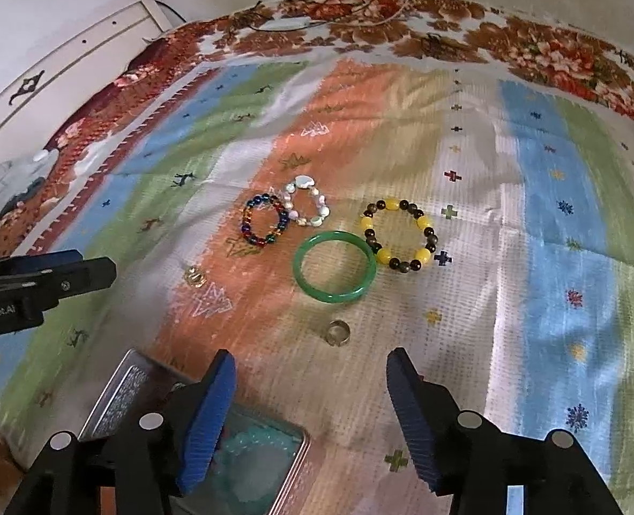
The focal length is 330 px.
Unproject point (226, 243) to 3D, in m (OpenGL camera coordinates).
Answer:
(-0.093, 0.016, -0.332)

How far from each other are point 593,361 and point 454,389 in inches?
5.51

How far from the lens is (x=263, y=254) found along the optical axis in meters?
0.316

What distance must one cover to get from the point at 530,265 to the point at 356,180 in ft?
0.667

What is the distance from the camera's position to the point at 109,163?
0.503 m

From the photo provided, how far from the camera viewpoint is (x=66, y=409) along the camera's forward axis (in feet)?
0.746

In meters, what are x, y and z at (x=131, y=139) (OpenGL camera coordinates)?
(-0.360, 0.236, -0.540)

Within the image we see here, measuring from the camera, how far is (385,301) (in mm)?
266

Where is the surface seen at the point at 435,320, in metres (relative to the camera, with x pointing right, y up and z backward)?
(0.095, -0.050, -0.248)

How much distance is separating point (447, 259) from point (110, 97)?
3.042 feet

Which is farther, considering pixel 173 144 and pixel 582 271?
pixel 173 144

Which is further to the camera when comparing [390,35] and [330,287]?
[390,35]

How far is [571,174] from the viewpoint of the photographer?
32.2cm

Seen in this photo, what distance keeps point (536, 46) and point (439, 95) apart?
1.401ft

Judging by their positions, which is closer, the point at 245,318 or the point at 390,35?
the point at 245,318

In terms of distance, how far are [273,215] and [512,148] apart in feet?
1.034

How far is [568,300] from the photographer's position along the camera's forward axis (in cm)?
23.5

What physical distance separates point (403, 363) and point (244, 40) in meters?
0.944

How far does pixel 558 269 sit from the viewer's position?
254mm

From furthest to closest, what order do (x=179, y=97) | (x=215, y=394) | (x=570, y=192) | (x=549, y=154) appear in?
(x=179, y=97) → (x=549, y=154) → (x=570, y=192) → (x=215, y=394)

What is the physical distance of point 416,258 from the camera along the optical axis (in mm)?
279

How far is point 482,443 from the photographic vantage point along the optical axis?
6.1 cm

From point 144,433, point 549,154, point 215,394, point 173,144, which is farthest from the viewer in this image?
point 173,144
